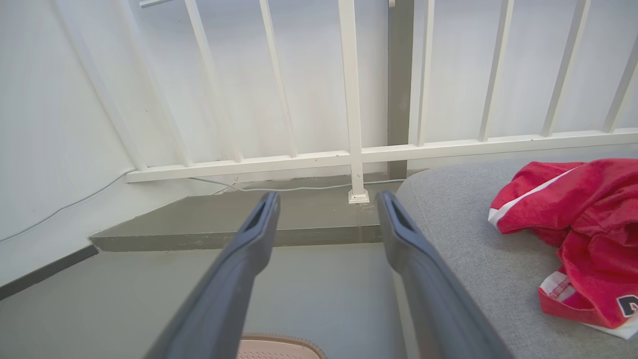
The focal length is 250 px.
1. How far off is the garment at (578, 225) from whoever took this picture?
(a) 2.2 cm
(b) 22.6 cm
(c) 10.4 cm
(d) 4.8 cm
(b)
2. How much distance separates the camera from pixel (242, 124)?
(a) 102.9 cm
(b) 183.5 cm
(a)
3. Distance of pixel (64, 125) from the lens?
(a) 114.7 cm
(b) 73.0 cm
(b)
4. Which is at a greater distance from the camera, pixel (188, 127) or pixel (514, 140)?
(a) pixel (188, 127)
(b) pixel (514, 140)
(a)
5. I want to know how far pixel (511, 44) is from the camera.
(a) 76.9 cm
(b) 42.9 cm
(a)
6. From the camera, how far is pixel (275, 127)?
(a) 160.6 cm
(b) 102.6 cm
(b)
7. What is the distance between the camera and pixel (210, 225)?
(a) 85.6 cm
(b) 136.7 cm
(a)
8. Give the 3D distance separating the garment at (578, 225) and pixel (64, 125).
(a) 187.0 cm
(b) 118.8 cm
(b)
